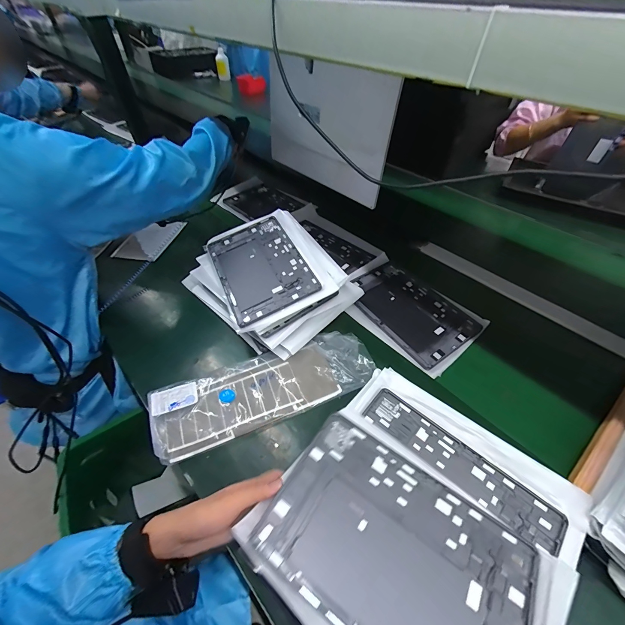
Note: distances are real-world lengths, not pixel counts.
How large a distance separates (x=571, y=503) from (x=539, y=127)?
1037 millimetres

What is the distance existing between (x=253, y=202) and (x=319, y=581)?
3.015 ft

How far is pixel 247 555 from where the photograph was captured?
0.293 meters

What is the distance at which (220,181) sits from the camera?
76.8 cm

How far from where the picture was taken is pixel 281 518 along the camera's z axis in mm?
316

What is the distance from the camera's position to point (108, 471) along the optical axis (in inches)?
34.18

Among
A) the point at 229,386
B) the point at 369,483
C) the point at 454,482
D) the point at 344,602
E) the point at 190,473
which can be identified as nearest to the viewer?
the point at 344,602

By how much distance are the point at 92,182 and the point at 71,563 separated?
497mm

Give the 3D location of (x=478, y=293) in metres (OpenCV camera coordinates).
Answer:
(0.401, -0.046, 0.741)

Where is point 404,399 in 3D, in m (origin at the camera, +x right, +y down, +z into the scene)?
(0.139, 0.132, 0.464)

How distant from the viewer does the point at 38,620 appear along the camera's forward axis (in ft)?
0.967

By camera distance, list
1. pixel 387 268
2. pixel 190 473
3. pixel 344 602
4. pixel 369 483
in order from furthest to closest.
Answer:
pixel 387 268 > pixel 190 473 > pixel 369 483 > pixel 344 602

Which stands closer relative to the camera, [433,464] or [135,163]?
[433,464]

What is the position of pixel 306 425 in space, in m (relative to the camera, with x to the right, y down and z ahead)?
(-0.009, 0.179, 0.483)

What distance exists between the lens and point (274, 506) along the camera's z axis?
32.1cm

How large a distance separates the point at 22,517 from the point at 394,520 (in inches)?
60.65

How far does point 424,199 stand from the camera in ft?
3.783

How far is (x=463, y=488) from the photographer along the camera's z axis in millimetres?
387

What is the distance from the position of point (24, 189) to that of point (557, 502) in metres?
0.828

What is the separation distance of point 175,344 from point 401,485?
0.569 m

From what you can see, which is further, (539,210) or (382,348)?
(539,210)

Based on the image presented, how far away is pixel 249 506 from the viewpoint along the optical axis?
0.328m

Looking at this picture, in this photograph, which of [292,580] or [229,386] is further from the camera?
[229,386]
